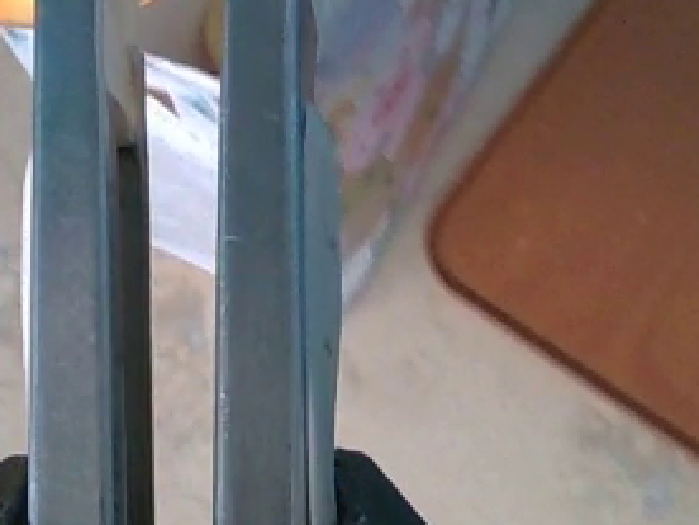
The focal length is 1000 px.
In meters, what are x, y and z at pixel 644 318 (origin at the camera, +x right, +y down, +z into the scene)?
(0.133, 0.024, 0.493)

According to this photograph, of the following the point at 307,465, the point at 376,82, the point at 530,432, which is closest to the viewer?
the point at 307,465

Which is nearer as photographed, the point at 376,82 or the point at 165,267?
the point at 376,82

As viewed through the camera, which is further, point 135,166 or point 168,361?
point 168,361

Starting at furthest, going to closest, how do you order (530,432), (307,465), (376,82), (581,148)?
1. (581,148)
2. (530,432)
3. (376,82)
4. (307,465)

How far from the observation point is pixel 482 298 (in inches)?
19.82

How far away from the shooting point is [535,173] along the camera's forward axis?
520mm

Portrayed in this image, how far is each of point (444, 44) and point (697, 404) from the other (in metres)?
0.199

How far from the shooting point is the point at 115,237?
86 mm

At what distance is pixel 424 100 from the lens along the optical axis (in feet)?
1.383

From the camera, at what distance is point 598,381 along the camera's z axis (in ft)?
1.597

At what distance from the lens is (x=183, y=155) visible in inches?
13.64

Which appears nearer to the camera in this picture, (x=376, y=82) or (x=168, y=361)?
(x=376, y=82)

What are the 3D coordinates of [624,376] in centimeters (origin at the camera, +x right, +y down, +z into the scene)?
(12.2, 5.0, 48.6)

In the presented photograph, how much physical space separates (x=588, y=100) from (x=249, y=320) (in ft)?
1.554

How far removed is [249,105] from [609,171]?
0.452 metres

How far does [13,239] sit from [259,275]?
1.622 feet

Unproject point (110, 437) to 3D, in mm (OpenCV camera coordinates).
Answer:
(-20, 14, 81)

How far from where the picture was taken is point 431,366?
0.498m

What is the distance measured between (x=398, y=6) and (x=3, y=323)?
308 millimetres

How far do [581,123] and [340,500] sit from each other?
0.464 meters

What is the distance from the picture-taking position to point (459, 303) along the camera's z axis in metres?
0.506

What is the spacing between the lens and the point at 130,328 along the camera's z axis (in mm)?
88
